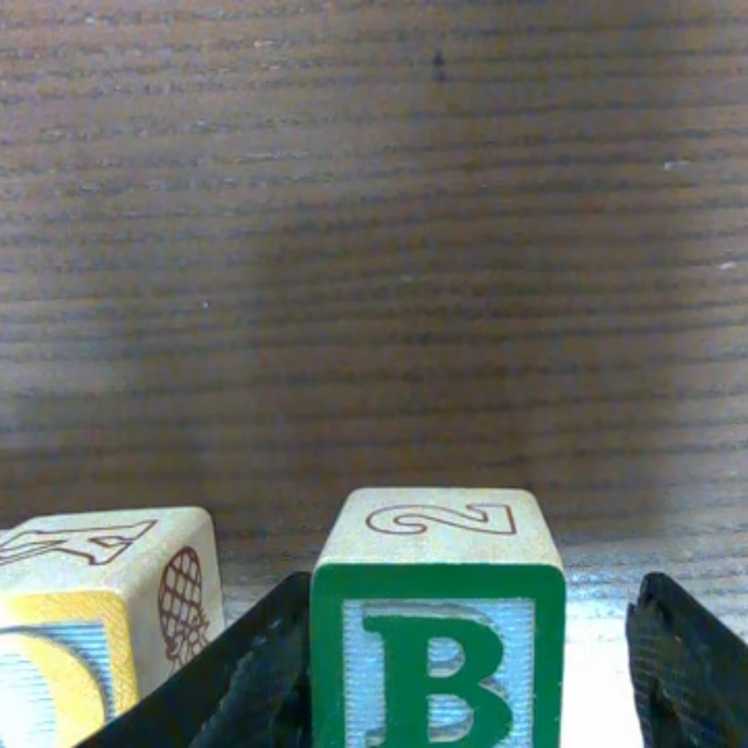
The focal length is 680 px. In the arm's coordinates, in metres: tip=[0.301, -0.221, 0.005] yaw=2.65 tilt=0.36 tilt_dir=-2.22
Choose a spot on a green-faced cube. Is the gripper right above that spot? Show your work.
Green-faced cube: pixel (439, 589)
Spot straight below the gripper: (463, 613)
Error right in the picture ≈ -0.004 m
Error up in the picture ≈ 0.012 m
Picture right, in the arm's axes = (cos(yaw), sin(yaw)) = (cos(2.65), sin(2.65)) = (-0.882, 0.472)
Picture up, in the arm's axes = (-sin(yaw), cos(yaw)) = (-0.472, -0.882)
Move = error right · picture right + error up · picture up = -0.004 · (-0.882, 0.472) + 0.012 · (-0.472, -0.882) = (-0.002, -0.012) m
Goal = tip + move = (0.301, -0.221) + (-0.002, -0.012) = (0.299, -0.233) m
Length of the move = √((-0.002)² + (-0.012)²) = 0.012 m
Lined up (within 0.02 m)? 0.012 < 0.02, so yes
